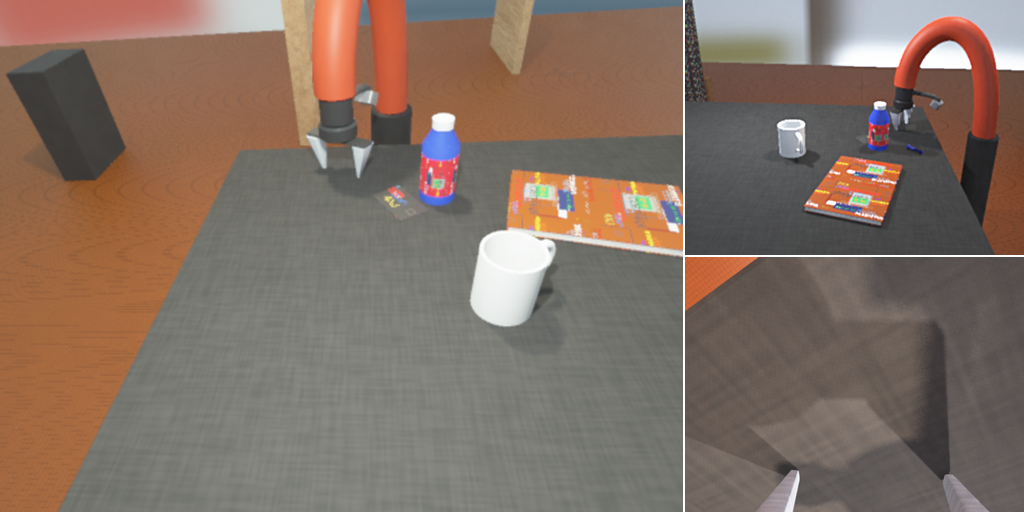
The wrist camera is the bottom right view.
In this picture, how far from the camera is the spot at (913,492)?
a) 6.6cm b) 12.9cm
b

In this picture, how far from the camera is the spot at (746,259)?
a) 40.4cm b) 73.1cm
b

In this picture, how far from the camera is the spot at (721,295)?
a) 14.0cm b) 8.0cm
b

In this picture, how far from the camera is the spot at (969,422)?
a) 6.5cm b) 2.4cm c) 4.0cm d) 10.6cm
d

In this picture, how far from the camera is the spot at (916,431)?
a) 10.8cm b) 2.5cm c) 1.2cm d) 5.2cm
a

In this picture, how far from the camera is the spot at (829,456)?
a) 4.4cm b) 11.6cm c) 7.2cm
b

